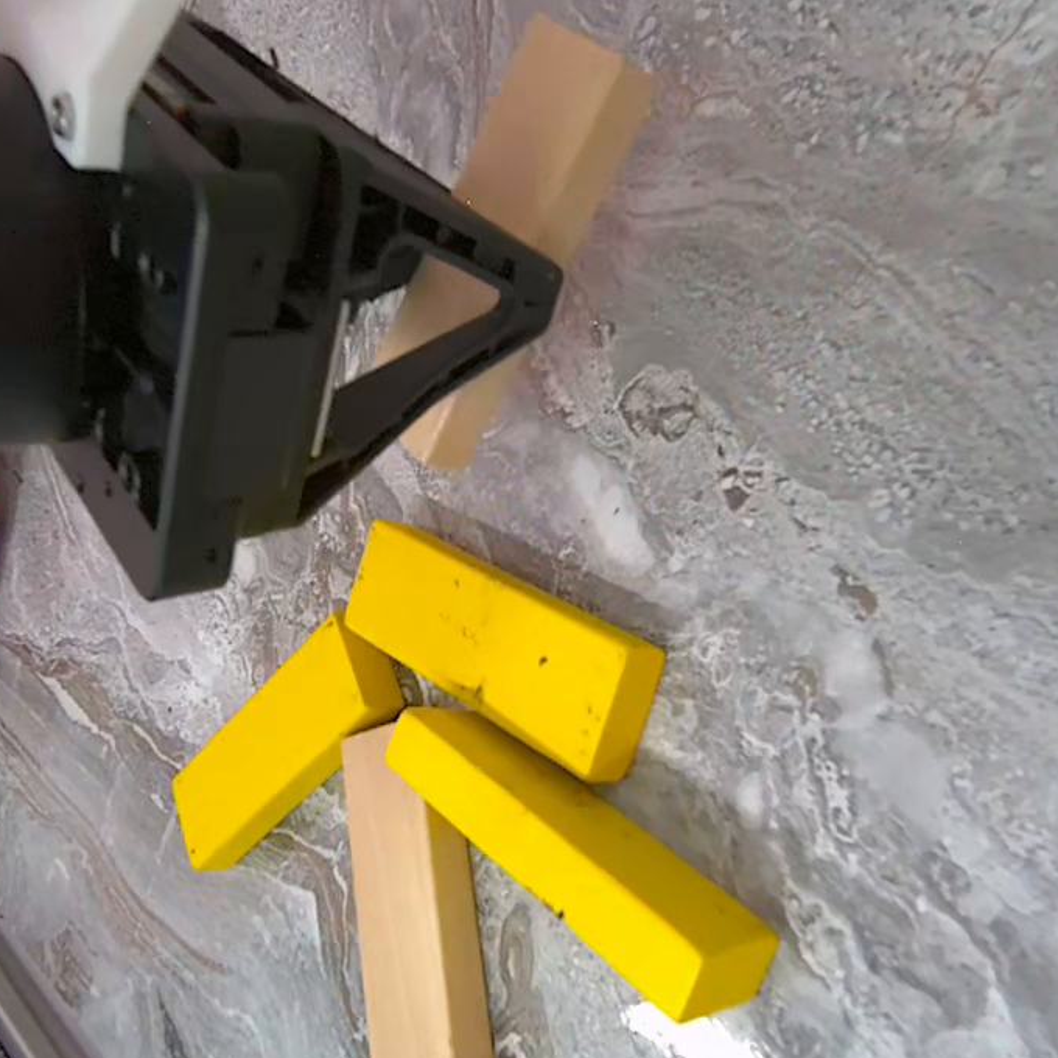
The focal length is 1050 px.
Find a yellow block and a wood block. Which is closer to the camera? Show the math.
Yellow block: at (668, 928), depth: about 19.3 cm
Wood block: at (430, 1026), depth: about 25.1 cm
Compare the depths: 19.3 < 25.1
Answer: yellow block
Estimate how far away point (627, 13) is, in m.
0.26
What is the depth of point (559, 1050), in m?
0.24
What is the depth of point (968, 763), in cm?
18.9
